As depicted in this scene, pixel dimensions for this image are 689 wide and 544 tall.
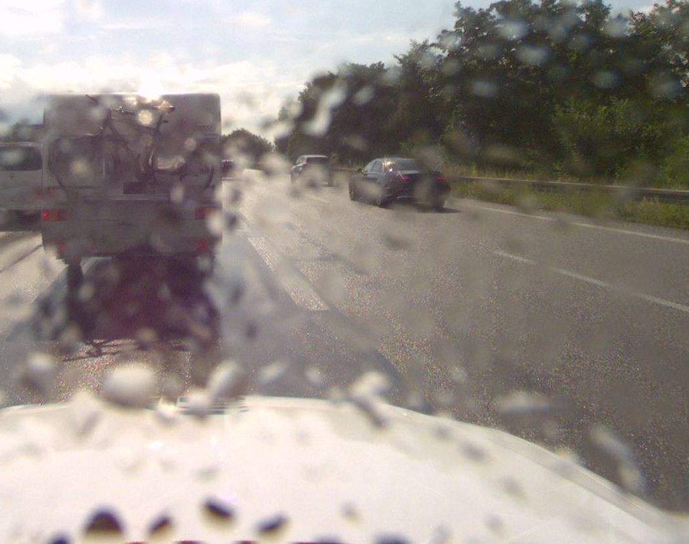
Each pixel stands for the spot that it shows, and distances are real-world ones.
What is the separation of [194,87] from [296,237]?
5.43 metres

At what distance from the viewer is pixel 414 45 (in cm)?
4825

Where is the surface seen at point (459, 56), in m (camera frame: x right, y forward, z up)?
(5.25, 31.50, 10.13)

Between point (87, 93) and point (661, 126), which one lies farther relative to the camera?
point (661, 126)

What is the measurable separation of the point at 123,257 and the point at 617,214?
523 inches

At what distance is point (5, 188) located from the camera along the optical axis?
13.7 meters

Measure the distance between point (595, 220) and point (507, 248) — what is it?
6.22m

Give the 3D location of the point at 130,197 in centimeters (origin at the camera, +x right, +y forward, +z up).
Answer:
(-233, 668, 76)

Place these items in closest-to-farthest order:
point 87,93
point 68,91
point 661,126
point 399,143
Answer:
1. point 87,93
2. point 68,91
3. point 661,126
4. point 399,143

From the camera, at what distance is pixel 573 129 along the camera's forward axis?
24950 millimetres

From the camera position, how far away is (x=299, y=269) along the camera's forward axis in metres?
8.80

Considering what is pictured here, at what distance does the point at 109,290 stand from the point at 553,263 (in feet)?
20.0

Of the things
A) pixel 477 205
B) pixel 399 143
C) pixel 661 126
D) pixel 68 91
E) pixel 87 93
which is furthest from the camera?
pixel 399 143

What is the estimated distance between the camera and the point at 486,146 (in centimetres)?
3169

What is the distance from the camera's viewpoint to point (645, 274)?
30.4 ft

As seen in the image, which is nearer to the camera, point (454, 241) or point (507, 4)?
point (454, 241)

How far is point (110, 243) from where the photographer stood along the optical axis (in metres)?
7.15

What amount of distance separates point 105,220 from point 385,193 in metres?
13.2

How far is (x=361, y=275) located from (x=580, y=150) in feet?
58.7

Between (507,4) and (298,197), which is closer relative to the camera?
(298,197)

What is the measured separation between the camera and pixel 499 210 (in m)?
19.5

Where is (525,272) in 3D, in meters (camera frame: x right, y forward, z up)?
(2.18, 9.21, 0.07)

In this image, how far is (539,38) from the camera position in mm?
29867
